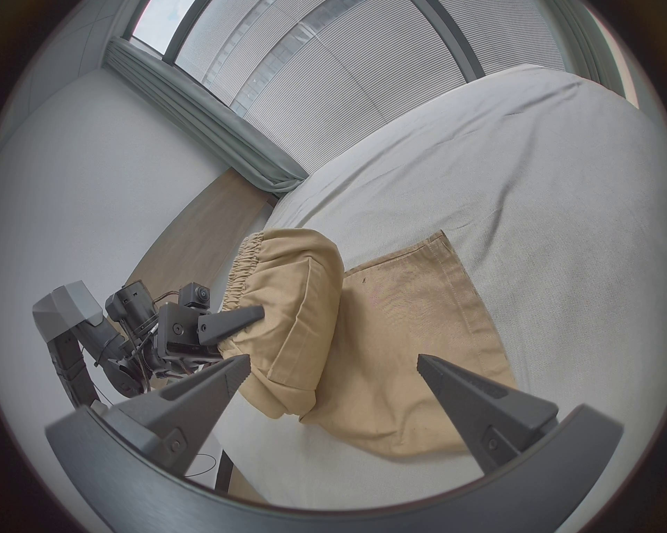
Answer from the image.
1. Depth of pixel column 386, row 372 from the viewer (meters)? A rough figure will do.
0.19
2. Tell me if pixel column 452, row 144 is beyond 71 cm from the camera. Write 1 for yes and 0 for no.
0
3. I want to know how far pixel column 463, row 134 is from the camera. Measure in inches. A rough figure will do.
13
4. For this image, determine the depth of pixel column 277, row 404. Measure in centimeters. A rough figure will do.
13
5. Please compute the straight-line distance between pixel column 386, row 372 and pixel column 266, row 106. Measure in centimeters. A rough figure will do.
152
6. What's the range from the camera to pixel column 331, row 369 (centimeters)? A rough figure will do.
24
